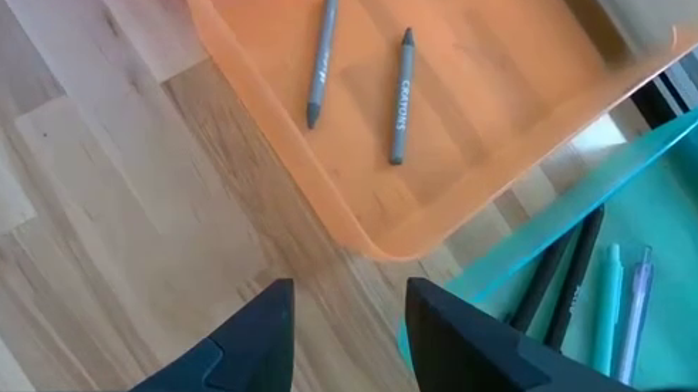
Vertical direction in the photo, the teal bin @ (675, 186) to the orange bin @ (546, 37): up.
Since the orange bin @ (546, 37) won't move, the teal bin @ (675, 186) must go to the left in the image to meet it.
